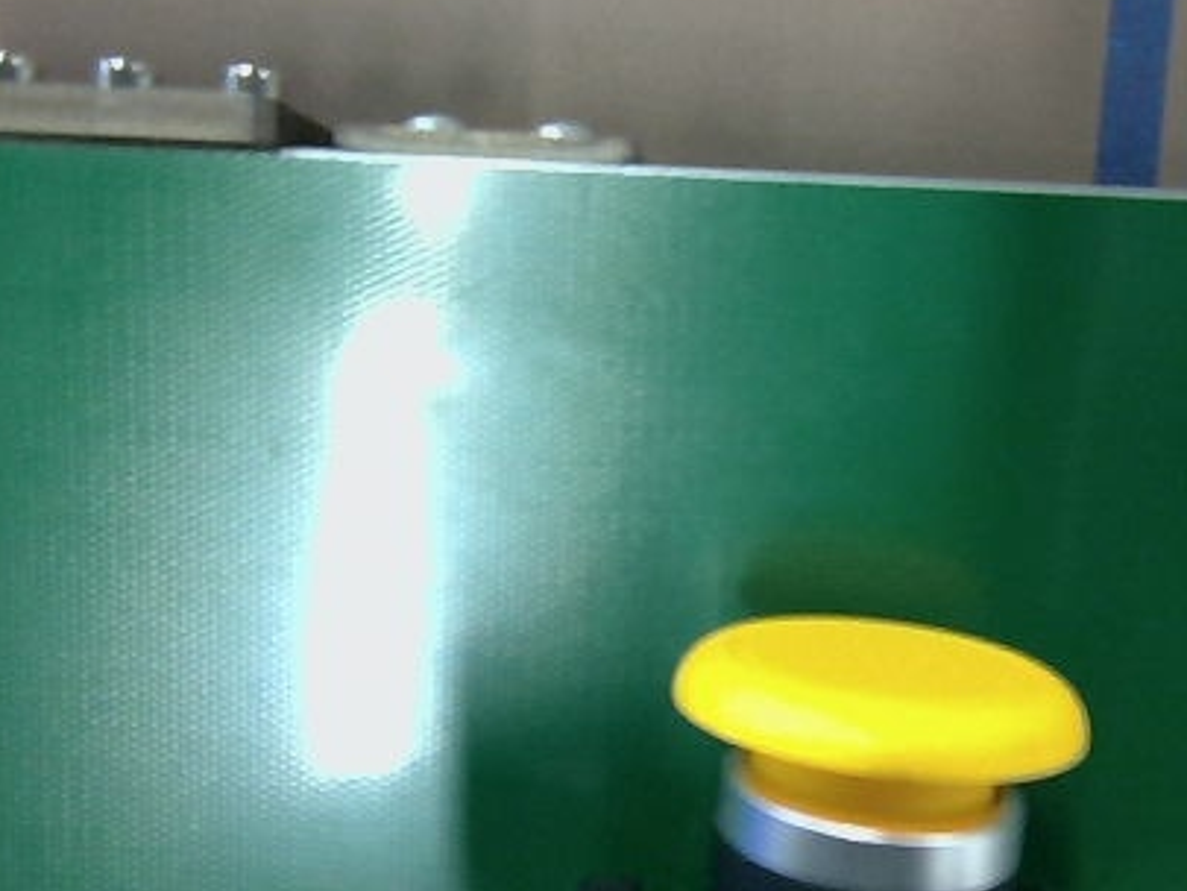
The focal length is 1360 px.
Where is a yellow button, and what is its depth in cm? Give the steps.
Pixel: (889, 725)
Edges: (676, 694), (1085, 752)
Size in pixels = sqrt((1085 - 676)^2 + (752 - 694)^2) = 413 px
True size: about 4.1 cm
Distance from the camera = focal length * true size / size in pixels = 1360 * 4.1 / 413 = 13.5 cm
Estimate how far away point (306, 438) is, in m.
0.155
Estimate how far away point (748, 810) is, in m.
0.133
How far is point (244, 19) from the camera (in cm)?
21.7
